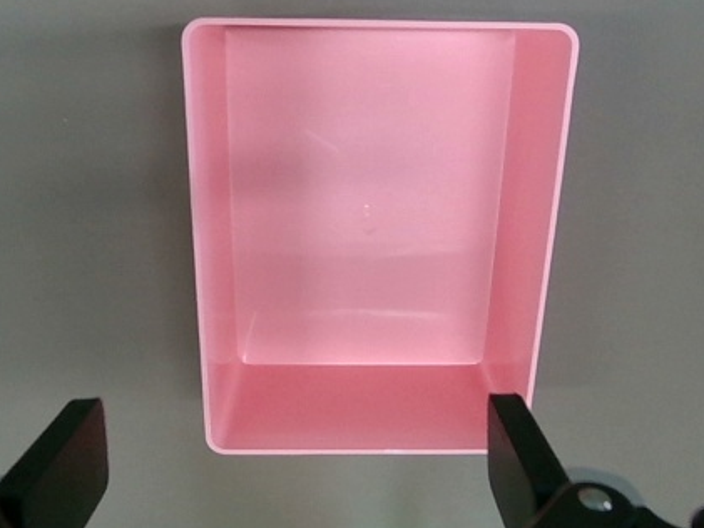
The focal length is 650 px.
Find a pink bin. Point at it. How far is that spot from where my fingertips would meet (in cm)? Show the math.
Where the fingertips would meet: pixel (297, 406), depth ≈ 16.4 cm
Pink bin: pixel (378, 159), depth ≈ 51.4 cm
Forward = object depth - fingertip depth = 51.4 - 16.4 = 35.0 cm
Right of the fingertips ≈ 4.1 cm
Down from the fingertips ≈ -6.9 cm
Total distance = sqrt(forward^2 + right^2 + down^2) = sqrt(35.0^2 + 4.1^2 + (-6.9)^2) = 35.9 cm
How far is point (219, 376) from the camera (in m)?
0.511
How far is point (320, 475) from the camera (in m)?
0.614
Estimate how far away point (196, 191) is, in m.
0.420
